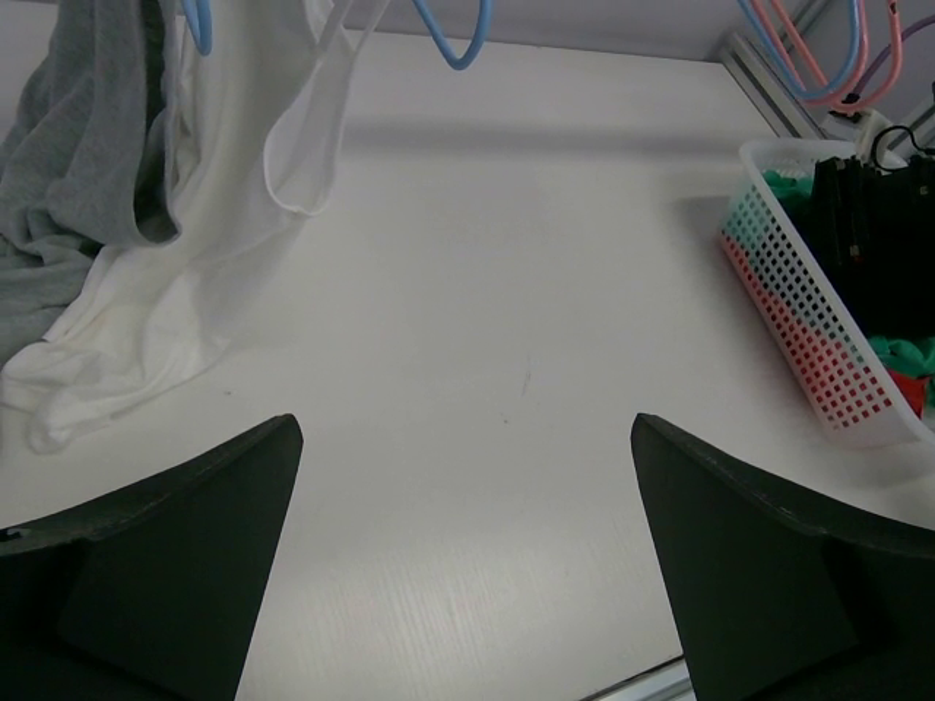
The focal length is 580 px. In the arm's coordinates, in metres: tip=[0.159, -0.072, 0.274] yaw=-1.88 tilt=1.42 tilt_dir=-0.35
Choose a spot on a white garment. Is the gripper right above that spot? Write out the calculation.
White garment: at (154, 317)
Spot straight below the gripper: (363, 584)
Offset right in the picture: about -0.161 m
Offset up in the picture: about 0.160 m
Picture right, in the arm's axes = (cos(yaw), sin(yaw)) = (cos(-1.88), sin(-1.88)) = (-0.304, -0.953)
Picture up, in the arm's axes = (-sin(yaw), cos(yaw)) = (0.953, -0.304)
Move = offset right * picture right + offset up * picture up = -0.161 * (-0.304, -0.953) + 0.160 * (0.953, -0.304) = (0.201, 0.105) m
New position = tip + move = (0.159, -0.072) + (0.201, 0.105) = (0.360, 0.033) m
Distance to move = sqrt(0.201^2 + 0.105^2) = 0.227 m
Lined up (within 0.02 m)? 0.227 >= 0.02, so no
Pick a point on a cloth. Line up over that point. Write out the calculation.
Cloth: at (82, 152)
Spot straight below the gripper: (363, 584)
Offset right in the picture: about -0.216 m
Offset up in the picture: about 0.244 m
Picture right, in the arm's axes = (cos(yaw), sin(yaw)) = (cos(-1.88), sin(-1.88)) = (-0.304, -0.953)
Picture up, in the arm's axes = (-sin(yaw), cos(yaw)) = (0.953, -0.304)
Move = offset right * picture right + offset up * picture up = -0.216 * (-0.304, -0.953) + 0.244 * (0.953, -0.304) = (0.298, 0.132) m
New position = tip + move = (0.159, -0.072) + (0.298, 0.132) = (0.457, 0.060) m
Distance to move = sqrt(0.298^2 + 0.132^2) = 0.326 m
Lined up before moving (within 0.02 m)? 0.326 >= 0.02, so no
